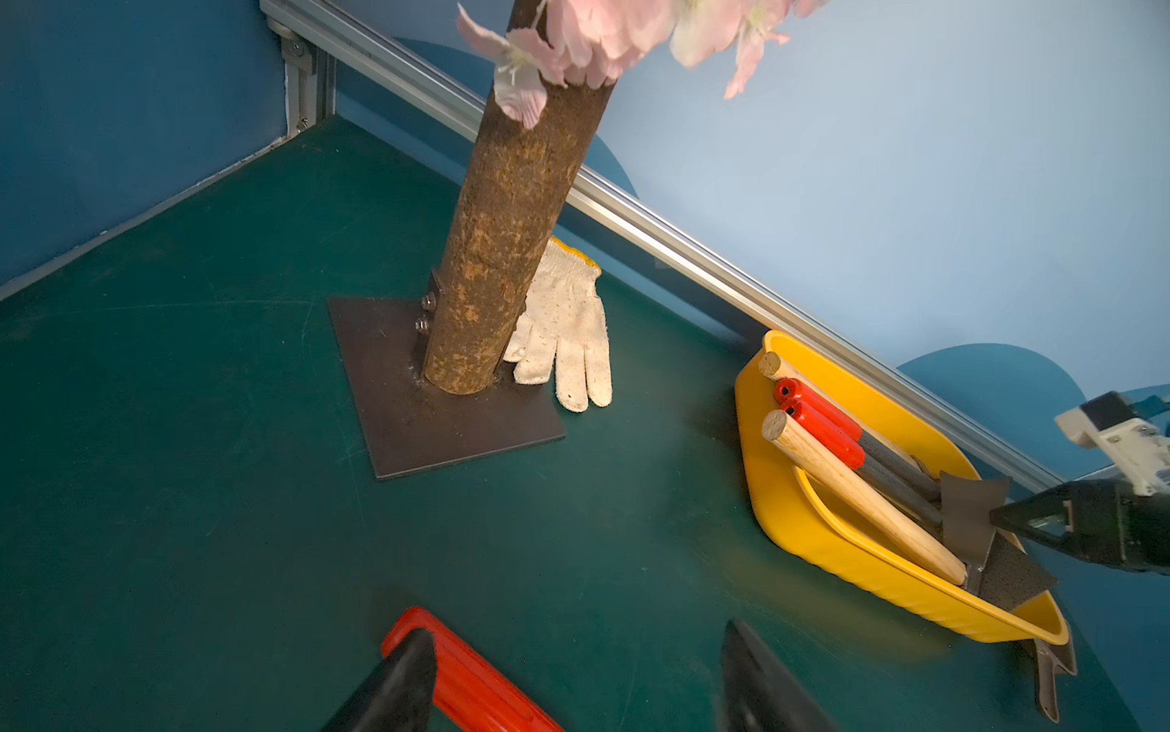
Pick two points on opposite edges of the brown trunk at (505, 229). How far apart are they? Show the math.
Real size ≈ 4.9 cm
Edges: (455, 209), (545, 245)
Size in pixels = √((545 − 455)² + (245 − 209)²) = 97 px
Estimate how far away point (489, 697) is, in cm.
19.0
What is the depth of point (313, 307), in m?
0.287
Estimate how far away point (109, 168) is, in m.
0.278
